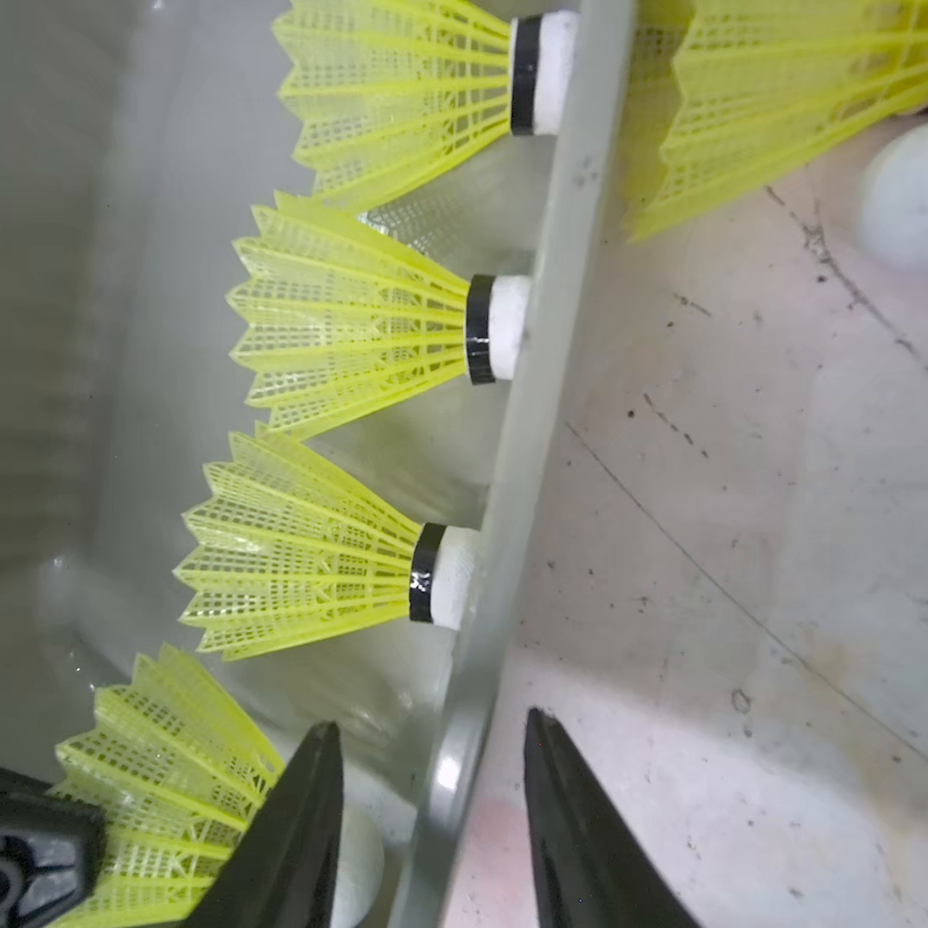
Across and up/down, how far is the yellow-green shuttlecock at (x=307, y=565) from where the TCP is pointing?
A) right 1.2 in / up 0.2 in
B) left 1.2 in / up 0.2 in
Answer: B) left 1.2 in / up 0.2 in
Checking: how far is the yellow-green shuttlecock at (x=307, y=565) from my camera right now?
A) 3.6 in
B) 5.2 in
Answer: B) 5.2 in
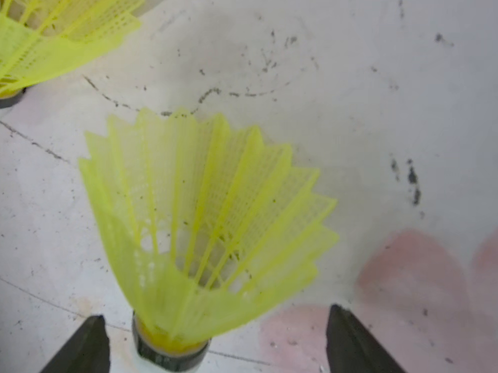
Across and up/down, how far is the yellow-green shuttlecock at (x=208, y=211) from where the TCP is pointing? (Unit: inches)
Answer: Left 0.1 in / up 0.6 in.
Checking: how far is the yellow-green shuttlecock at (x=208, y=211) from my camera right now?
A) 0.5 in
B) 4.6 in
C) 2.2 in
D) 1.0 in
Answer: B) 4.6 in
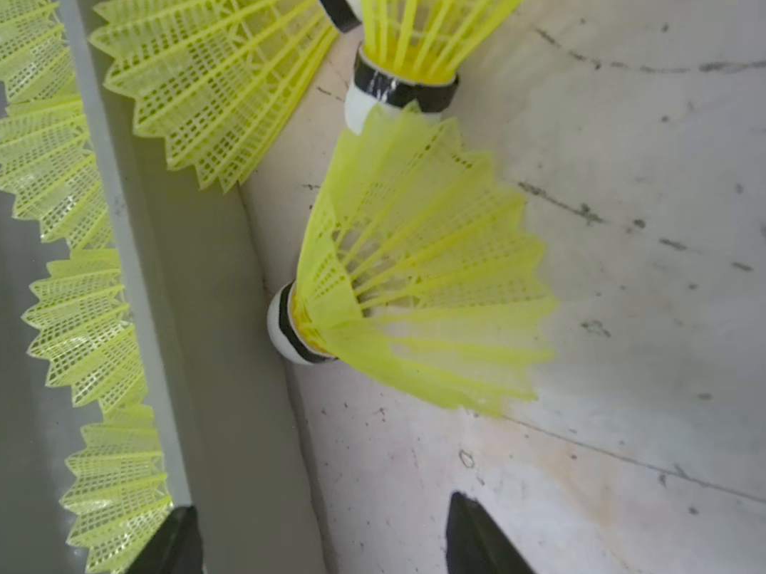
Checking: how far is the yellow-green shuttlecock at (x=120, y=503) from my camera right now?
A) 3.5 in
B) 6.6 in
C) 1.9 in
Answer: B) 6.6 in
